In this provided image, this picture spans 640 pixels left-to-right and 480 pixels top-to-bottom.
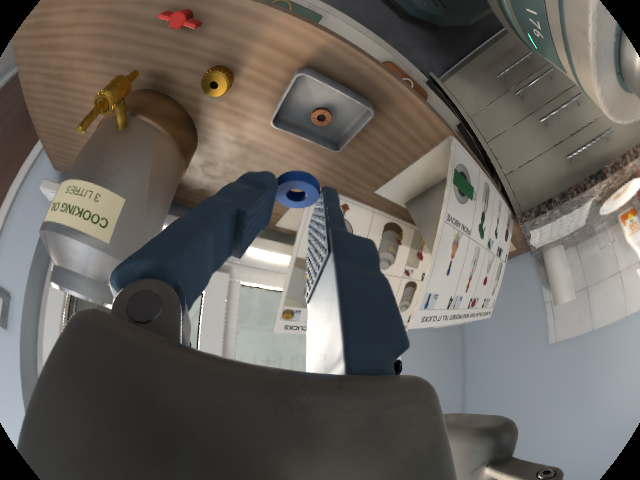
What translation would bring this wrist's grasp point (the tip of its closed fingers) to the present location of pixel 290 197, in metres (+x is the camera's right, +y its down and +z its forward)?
(-0.014, -0.005, -0.008)

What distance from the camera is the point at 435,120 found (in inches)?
10.30

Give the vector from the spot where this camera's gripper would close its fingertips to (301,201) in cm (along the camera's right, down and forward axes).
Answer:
(-0.8, -0.2, -0.6)

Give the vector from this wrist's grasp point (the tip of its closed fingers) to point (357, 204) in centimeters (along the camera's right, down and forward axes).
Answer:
(8.2, -5.3, 31.3)

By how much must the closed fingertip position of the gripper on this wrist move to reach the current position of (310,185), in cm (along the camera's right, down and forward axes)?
(-0.1, -0.9, -2.0)

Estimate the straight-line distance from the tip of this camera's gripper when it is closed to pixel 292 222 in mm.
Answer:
404

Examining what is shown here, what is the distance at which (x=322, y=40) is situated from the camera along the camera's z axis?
0.569 feet

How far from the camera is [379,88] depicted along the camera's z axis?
0.23 meters

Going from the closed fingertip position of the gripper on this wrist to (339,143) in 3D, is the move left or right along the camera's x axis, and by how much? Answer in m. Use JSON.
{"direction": "right", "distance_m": 0.033}

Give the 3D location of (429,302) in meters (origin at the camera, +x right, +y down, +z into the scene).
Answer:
(0.163, 0.093, 0.295)

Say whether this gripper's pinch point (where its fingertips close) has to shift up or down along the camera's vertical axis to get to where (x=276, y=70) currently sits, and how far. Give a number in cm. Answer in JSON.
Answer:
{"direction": "up", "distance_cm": 18.1}

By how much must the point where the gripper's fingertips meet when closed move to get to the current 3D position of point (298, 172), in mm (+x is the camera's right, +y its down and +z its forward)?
(-8, -17, -22)

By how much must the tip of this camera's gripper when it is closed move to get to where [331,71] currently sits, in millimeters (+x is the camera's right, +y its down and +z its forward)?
(18, -179, 68)

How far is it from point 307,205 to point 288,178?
26mm

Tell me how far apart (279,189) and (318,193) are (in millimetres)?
23

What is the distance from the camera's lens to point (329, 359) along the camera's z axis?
0.05m

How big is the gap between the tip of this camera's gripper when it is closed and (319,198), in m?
0.01

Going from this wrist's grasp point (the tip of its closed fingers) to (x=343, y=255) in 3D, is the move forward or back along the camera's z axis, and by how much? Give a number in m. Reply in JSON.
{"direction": "back", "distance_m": 0.066}

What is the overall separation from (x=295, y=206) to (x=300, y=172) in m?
0.03

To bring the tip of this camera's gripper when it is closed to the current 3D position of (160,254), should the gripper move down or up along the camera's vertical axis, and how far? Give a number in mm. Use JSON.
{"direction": "down", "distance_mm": 26}
